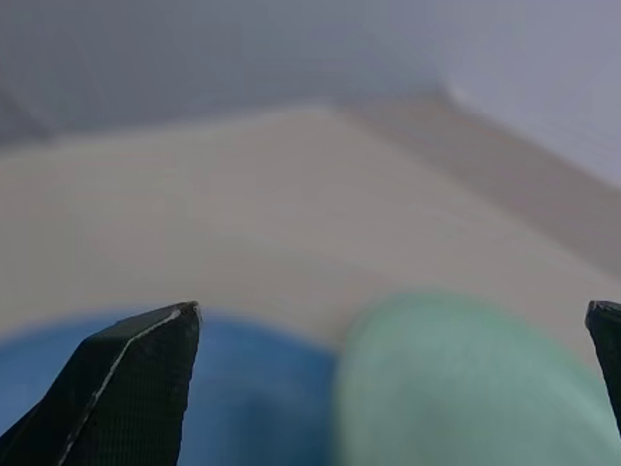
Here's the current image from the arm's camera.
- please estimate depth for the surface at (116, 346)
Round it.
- Around 7 centimeters.
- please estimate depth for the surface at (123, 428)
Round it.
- Around 7 centimeters.
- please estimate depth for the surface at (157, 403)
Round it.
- Around 8 centimeters.
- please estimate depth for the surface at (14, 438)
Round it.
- Around 6 centimeters.
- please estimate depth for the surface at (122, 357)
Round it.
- Around 7 centimeters.
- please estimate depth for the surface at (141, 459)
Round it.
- Around 7 centimeters.
